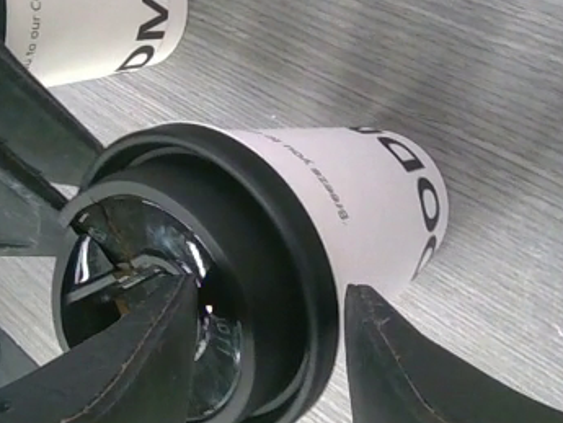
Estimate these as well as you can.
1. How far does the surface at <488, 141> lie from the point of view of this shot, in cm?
23.1 cm
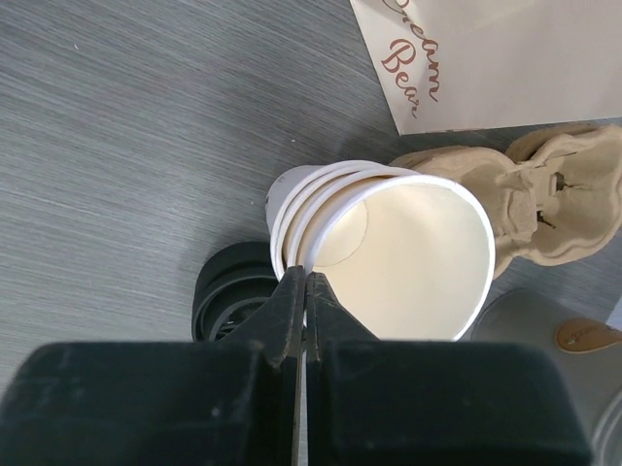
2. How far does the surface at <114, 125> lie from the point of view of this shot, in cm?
26.0 cm
